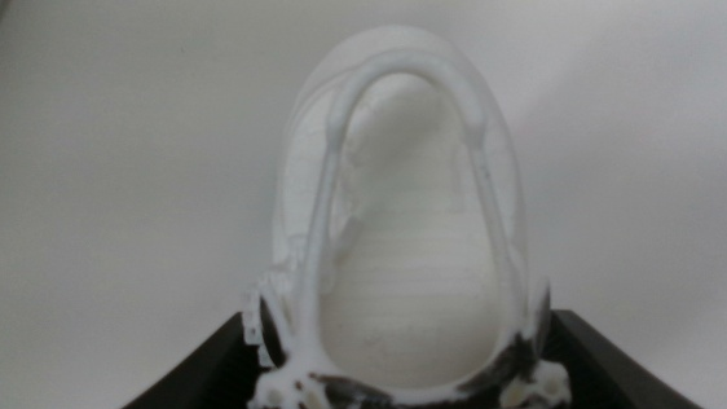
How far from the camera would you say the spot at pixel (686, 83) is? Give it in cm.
approx. 22.4 centimeters
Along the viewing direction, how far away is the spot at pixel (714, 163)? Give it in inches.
approx. 8.9 inches
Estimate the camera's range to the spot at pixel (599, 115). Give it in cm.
approx. 23.6 centimeters
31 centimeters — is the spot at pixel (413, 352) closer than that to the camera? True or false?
true
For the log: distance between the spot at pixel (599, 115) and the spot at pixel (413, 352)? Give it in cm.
approx. 14.8 centimeters
